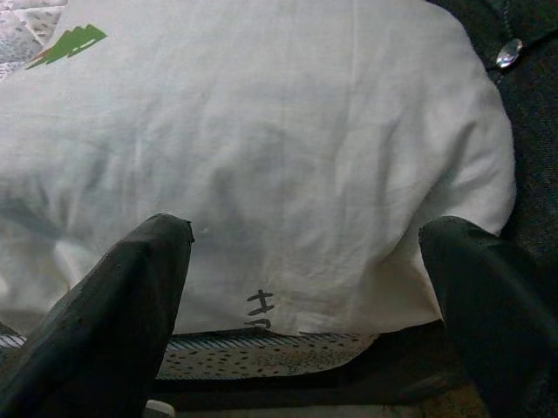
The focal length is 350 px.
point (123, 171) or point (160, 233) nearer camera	point (160, 233)
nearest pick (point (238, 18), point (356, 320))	point (238, 18)
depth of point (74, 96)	7.7 inches
